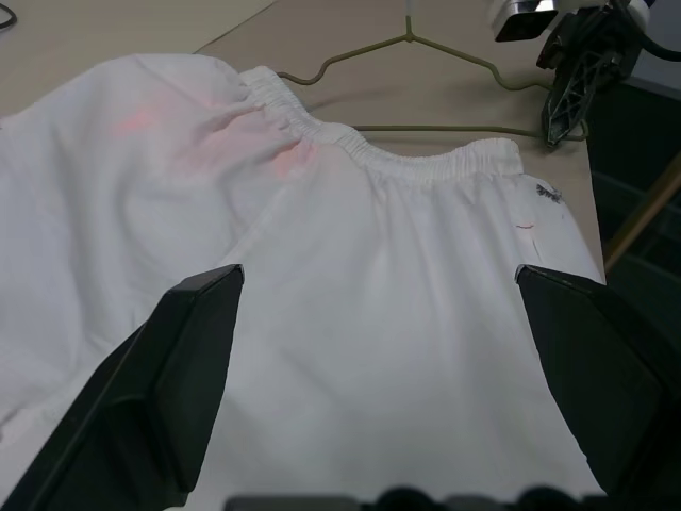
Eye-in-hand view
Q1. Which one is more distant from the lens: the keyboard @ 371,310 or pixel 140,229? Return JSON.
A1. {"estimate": null}

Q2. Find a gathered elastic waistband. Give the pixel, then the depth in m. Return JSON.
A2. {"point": [425, 160], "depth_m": 0.296}

